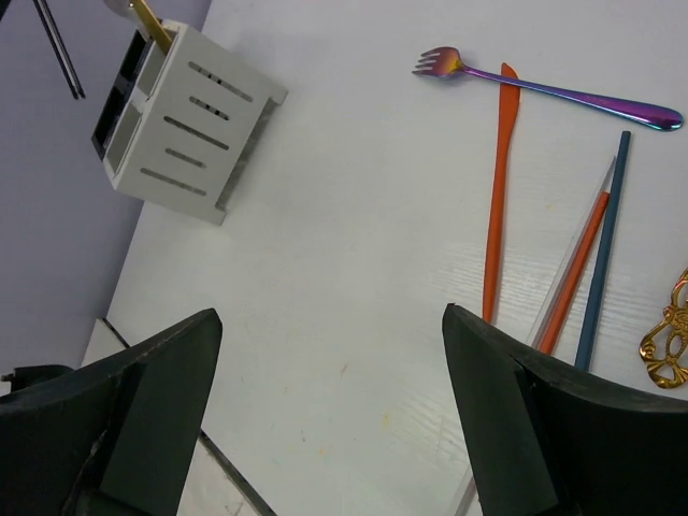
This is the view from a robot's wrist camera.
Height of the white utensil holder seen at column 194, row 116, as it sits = 13.0 centimetres
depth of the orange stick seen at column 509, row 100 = 28.9 centimetres
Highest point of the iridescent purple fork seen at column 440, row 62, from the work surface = 1.7 centimetres
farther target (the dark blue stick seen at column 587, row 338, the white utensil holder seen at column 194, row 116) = the white utensil holder
